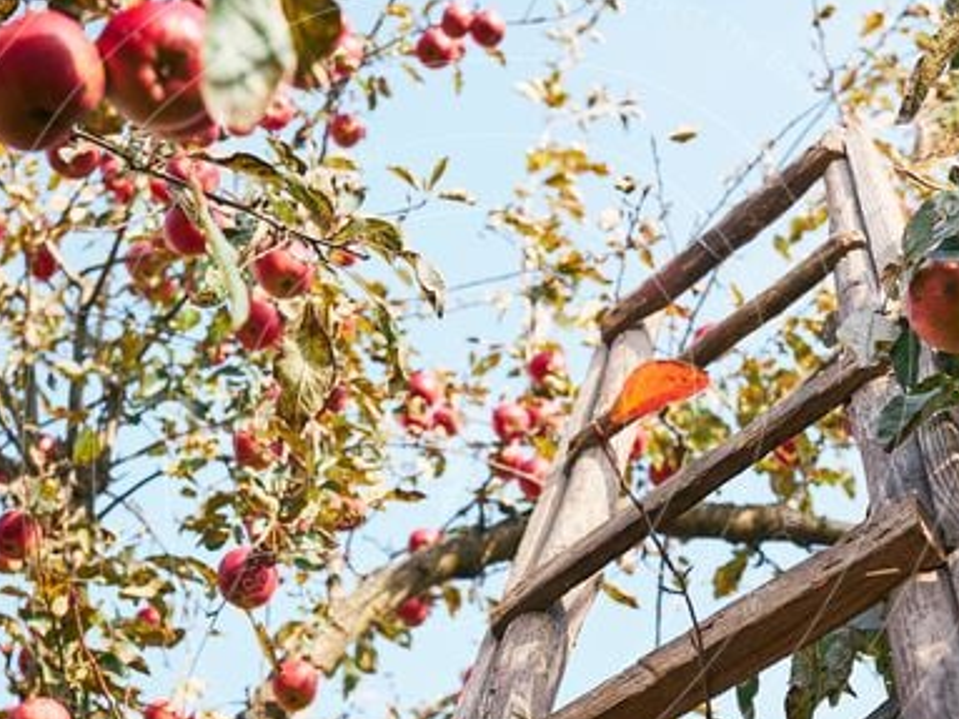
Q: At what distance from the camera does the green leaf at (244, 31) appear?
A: ~35.1 inches
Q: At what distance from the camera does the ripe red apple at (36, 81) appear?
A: ~43.1 inches
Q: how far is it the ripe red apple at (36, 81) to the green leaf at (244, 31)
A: ~9.4 inches
